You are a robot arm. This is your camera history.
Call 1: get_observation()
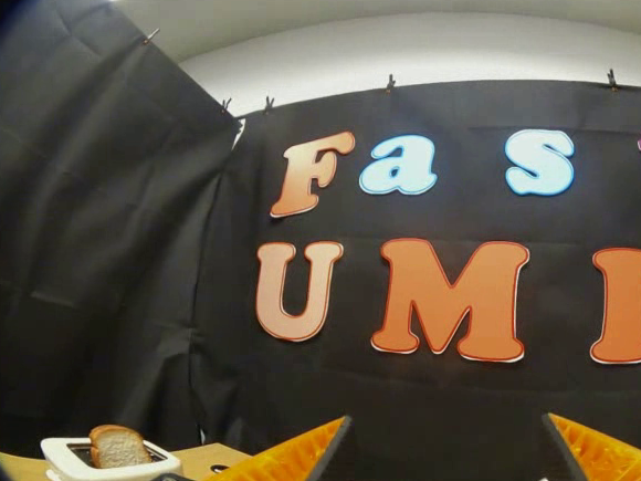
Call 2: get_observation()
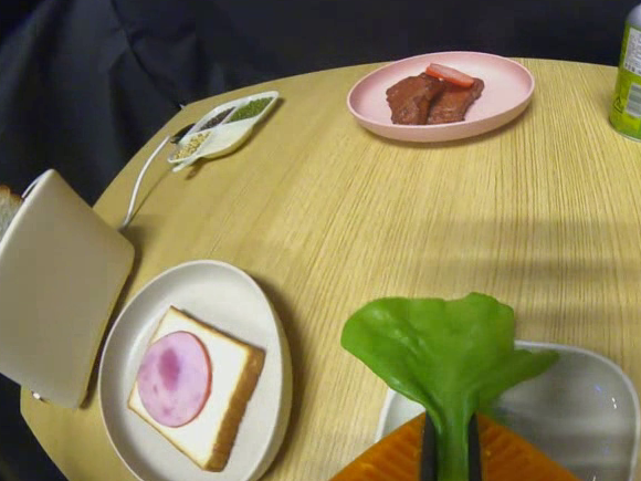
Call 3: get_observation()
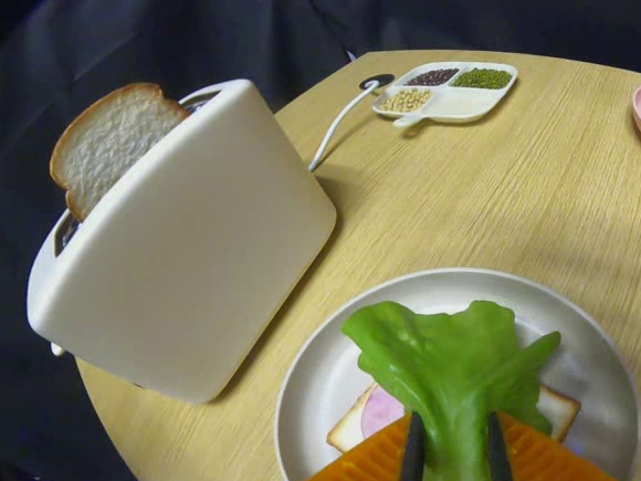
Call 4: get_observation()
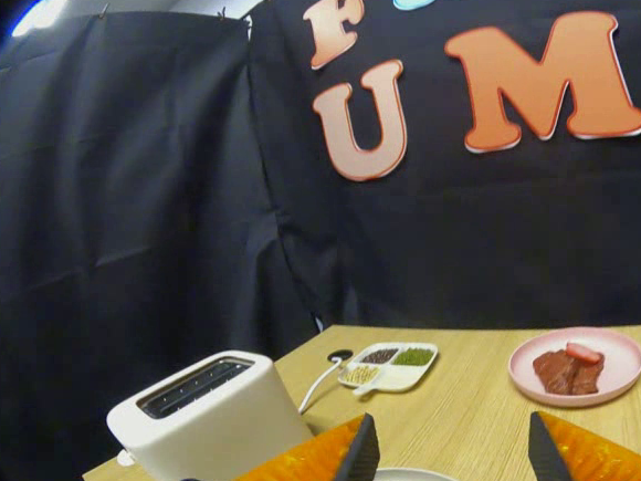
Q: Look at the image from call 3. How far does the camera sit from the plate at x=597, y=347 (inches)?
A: 6
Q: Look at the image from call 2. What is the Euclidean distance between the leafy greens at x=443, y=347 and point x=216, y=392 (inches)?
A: 6
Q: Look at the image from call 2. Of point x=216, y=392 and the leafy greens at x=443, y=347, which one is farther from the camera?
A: point x=216, y=392
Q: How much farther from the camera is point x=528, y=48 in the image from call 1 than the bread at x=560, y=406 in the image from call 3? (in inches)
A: 59
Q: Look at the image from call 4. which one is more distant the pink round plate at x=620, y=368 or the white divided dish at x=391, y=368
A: white divided dish
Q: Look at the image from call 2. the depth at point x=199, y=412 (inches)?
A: 9
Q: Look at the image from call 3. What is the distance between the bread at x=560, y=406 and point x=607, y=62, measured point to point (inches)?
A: 25
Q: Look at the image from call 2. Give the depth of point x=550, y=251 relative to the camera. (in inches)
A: 8
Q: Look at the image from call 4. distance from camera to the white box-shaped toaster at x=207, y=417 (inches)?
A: 12
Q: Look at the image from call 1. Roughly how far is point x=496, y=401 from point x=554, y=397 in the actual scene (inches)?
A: 6
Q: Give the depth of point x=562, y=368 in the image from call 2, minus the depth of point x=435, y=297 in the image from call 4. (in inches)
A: -29
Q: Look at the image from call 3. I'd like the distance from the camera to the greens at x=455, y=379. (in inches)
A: 5
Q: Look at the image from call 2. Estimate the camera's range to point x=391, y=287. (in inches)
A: 10
